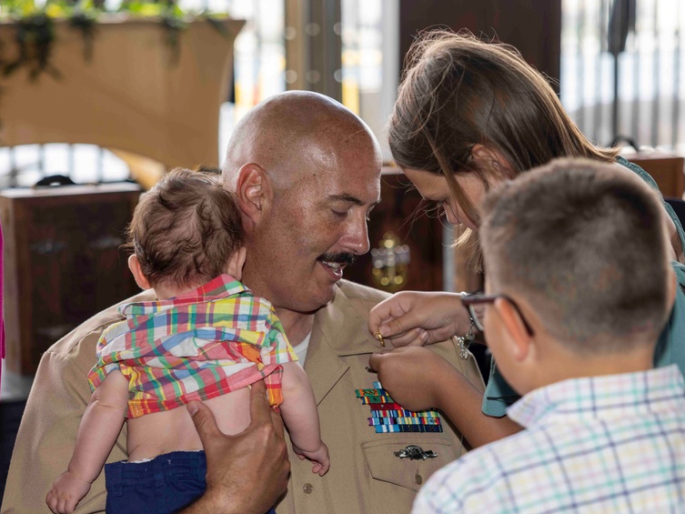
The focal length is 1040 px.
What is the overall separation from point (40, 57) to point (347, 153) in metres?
2.97

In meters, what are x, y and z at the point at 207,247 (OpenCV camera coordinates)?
(-0.24, -0.02, 1.82)

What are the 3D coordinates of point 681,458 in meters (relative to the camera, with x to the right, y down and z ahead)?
(0.37, 0.22, 1.12)

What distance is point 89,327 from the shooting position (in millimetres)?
2087

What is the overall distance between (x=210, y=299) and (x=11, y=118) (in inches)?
127

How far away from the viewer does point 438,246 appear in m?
4.32

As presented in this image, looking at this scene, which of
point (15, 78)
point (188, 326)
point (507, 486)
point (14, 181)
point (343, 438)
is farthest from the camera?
point (14, 181)

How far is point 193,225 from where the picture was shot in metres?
1.81

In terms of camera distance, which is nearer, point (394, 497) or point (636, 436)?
point (636, 436)

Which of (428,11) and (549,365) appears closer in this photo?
(549,365)

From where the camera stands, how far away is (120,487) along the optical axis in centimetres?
180

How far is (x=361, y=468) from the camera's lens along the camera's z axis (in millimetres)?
2116

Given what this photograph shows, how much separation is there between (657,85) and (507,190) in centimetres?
626

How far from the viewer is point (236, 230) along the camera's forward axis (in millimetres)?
1872

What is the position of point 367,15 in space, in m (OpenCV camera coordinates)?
(0.22, -2.13, 9.09)

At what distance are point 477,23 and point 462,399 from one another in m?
3.37

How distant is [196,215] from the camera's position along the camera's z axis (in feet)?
5.95

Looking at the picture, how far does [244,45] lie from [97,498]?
22.2 feet

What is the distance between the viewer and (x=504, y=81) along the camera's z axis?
5.91 feet

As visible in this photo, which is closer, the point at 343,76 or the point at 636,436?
the point at 636,436

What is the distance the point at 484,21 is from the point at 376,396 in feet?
10.4

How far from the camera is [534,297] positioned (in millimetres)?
1143

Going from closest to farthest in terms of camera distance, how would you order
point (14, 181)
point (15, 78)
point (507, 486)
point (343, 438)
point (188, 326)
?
point (507, 486) → point (188, 326) → point (343, 438) → point (15, 78) → point (14, 181)
